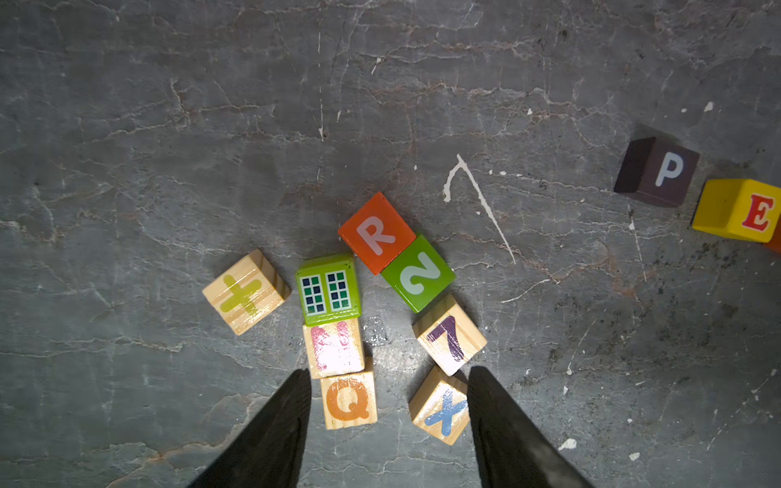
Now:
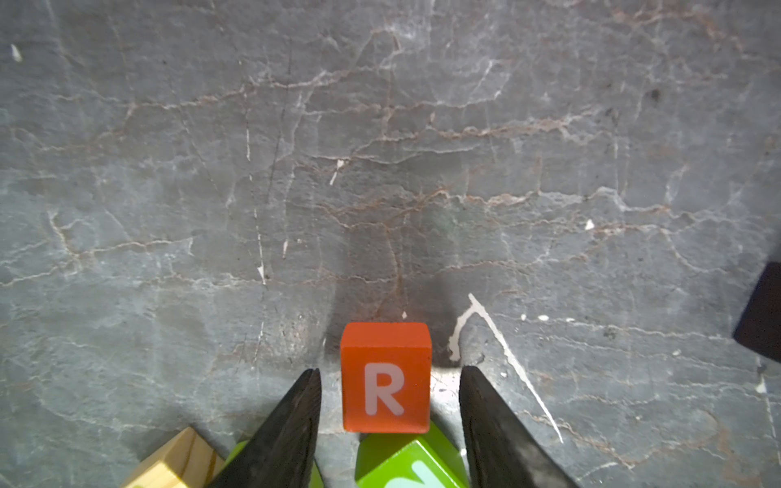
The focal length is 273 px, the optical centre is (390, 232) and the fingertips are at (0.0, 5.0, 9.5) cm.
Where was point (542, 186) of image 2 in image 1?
[501, 84]
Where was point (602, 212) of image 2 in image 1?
[537, 103]
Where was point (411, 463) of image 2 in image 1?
[418, 254]
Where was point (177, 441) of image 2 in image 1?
[251, 255]
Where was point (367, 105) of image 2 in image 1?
[397, 23]
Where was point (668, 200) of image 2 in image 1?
[573, 99]
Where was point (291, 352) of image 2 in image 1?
[337, 192]
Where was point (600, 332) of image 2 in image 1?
[537, 184]
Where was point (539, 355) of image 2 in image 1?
[500, 199]
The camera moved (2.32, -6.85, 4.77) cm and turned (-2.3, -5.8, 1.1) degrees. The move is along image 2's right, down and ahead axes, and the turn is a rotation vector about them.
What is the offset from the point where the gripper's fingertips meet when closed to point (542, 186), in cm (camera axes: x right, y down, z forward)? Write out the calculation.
Same point in image 1: (501, 84)
Lens distortion: small, but non-square pixels can throw off triangulation
Estimated depth ≈ 9.2 cm
Right of the camera = (x - centre x) · depth / focal length = (542 - 390) · 9.2 / 273 = 5.1 cm
Down from the camera = (y - centre y) · depth / focal length = (186 - 232) · 9.2 / 273 = -1.6 cm
From the fingertips = (right, down, depth) - fingertips = (5.1, -1.6, 9.2) - (0.0, 5.0, 9.5) = (5.1, -6.6, -0.3) cm
Between the fingers? no
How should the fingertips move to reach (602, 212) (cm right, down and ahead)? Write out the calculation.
Same point in image 1: (537, 103)
Lens distortion: small, but non-square pixels can throw off triangulation
Estimated depth ≈ 9.3 cm
Right of the camera = (x - centre x) · depth / focal length = (602 - 390) · 9.3 / 273 = 7.2 cm
Down from the camera = (y - centre y) · depth / focal length = (212 - 232) · 9.3 / 273 = -0.7 cm
From the fingertips = (right, down, depth) - fingertips = (7.2, -0.7, 9.3) - (0.0, 5.0, 9.5) = (7.2, -5.7, -0.2) cm
Between the fingers? no
